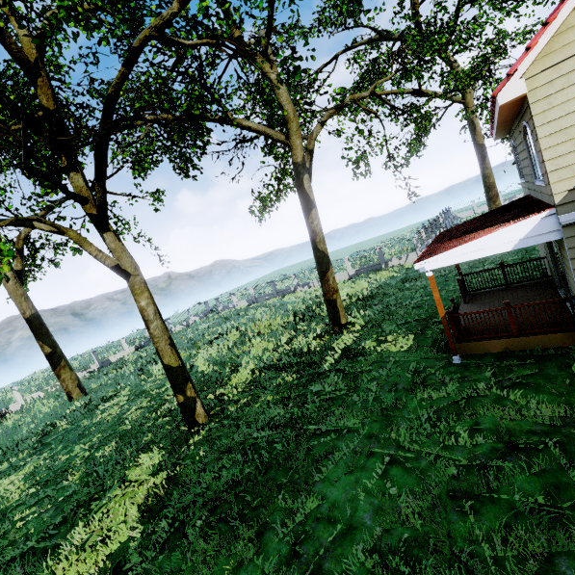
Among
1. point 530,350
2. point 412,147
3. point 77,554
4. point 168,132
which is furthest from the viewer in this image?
point 412,147

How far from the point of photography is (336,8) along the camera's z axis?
28024 millimetres

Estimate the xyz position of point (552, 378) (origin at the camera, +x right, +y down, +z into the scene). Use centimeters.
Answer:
(597, 207, 709)

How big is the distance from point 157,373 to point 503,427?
20.0m

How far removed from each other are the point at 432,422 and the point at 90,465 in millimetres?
11471

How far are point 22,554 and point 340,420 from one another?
8.66 meters

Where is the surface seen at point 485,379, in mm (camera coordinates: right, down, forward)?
(4994, 2340, 7878)

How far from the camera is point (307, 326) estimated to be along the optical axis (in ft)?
59.4

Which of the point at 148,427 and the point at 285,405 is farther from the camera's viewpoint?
the point at 148,427

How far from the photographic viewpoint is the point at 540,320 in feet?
29.6

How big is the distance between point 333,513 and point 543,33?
10346 millimetres

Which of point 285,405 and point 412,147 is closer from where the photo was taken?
point 285,405

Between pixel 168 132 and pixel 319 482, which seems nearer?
pixel 319 482

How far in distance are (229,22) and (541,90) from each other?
29.7 feet

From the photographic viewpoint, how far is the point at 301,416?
30.2ft

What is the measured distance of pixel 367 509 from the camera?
18.0 ft

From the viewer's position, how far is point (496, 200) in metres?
29.6

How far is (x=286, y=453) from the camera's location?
7.68 meters

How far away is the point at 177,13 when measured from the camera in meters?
7.62

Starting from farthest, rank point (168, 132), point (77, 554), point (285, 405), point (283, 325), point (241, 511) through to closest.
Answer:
1. point (283, 325)
2. point (168, 132)
3. point (285, 405)
4. point (77, 554)
5. point (241, 511)

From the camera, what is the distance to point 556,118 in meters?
6.61

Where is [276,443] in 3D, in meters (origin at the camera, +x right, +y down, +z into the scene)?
(-0.30, 4.24, 8.32)

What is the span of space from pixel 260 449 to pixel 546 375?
7.20 metres
